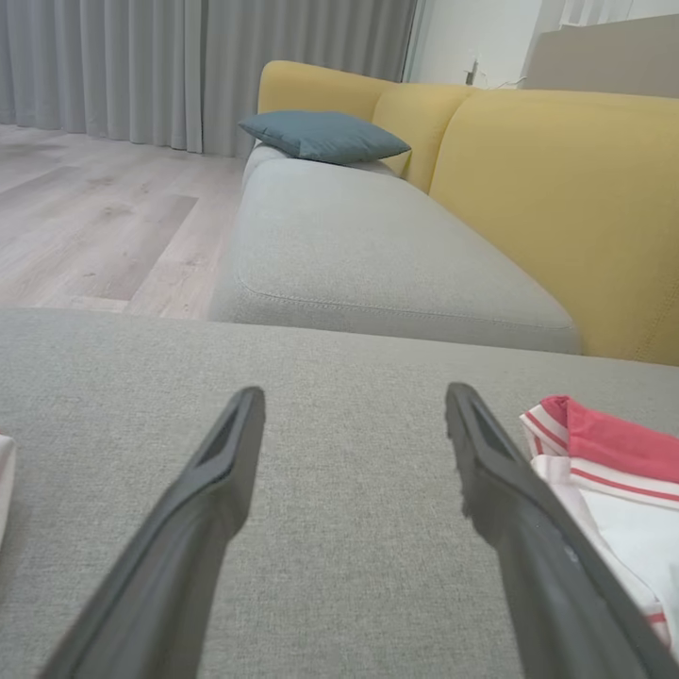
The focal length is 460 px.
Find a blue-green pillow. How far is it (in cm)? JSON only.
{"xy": [316, 135], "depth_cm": 156.2}
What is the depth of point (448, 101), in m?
1.551
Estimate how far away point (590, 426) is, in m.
0.277
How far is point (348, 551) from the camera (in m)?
0.231
